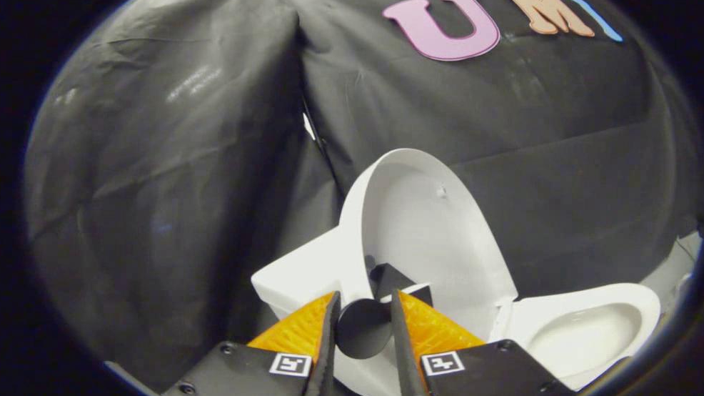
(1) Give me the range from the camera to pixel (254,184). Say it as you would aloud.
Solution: Forty-six centimetres.
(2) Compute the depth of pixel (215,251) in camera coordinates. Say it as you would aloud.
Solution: Thirty-six centimetres.
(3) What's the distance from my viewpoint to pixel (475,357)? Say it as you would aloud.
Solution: Six centimetres.
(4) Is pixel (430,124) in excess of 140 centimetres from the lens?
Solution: No.
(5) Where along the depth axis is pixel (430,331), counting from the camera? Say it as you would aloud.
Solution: Nine centimetres.
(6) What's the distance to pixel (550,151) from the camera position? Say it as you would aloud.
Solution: Forty-three centimetres.
